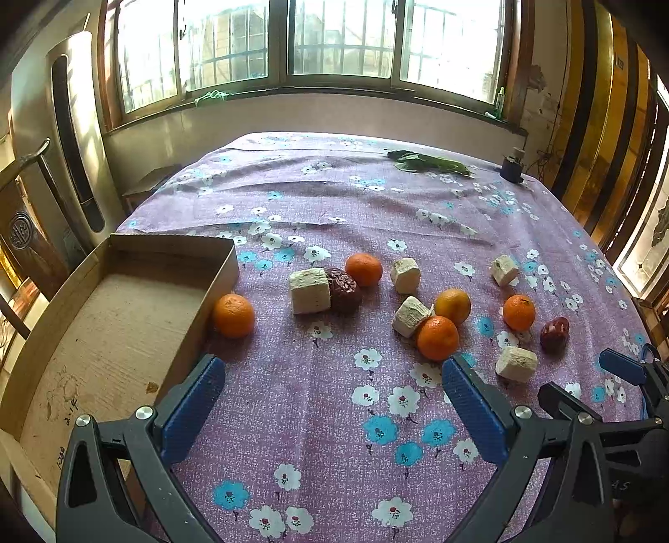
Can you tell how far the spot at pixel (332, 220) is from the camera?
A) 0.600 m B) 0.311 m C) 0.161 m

B

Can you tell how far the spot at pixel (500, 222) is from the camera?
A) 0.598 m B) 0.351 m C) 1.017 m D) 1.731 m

B

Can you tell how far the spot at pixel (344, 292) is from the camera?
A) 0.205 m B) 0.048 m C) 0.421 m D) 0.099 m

A

